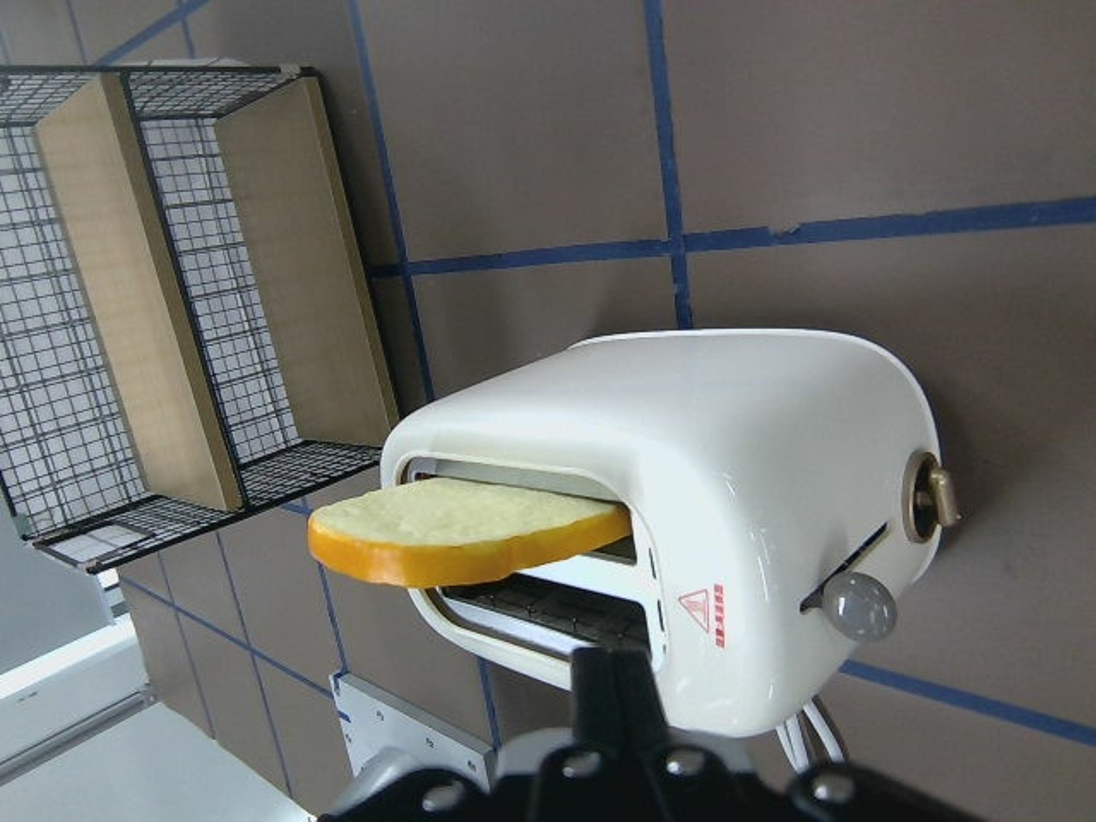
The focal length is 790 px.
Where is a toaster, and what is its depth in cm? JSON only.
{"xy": [771, 458], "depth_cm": 27.7}
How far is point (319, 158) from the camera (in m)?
0.596
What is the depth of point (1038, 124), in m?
0.307
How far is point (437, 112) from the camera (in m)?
0.523
